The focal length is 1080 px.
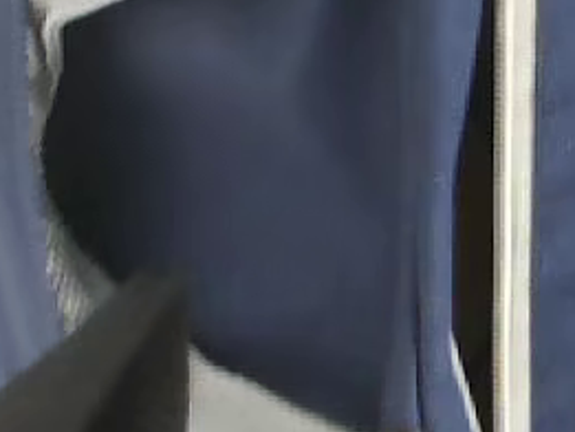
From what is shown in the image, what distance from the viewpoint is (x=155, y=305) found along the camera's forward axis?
10.9cm

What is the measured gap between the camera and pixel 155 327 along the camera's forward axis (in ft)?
0.34

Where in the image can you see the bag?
(274, 177)

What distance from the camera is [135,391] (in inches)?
3.88

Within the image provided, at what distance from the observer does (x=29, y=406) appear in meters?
0.09
